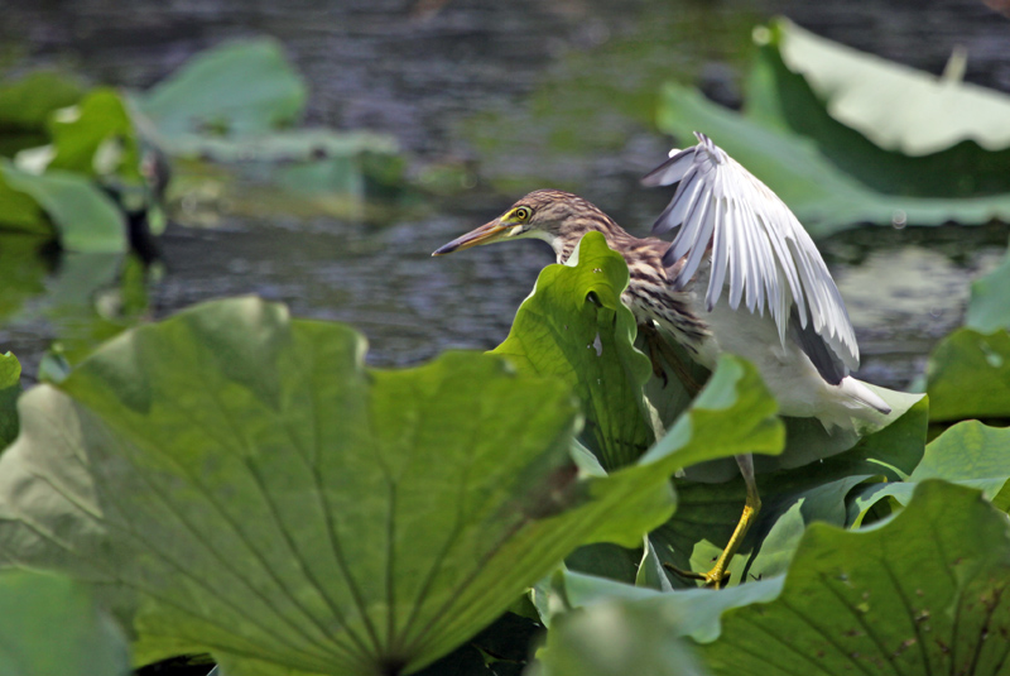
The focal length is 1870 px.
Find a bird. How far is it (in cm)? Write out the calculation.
Pixel: (720, 288)
Edge pixels: (538, 190), (879, 417)
Apparent span = sqrt((879 - 538)**2 + (417 - 190)**2) = 410 px
Physical span ~ 27.0 cm
Distance = focal length * physical span / apparent span = 1870 * 27.0 / 410 = 123.1 cm
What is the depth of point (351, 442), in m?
0.959
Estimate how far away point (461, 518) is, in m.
0.973
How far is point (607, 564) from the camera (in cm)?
116.7
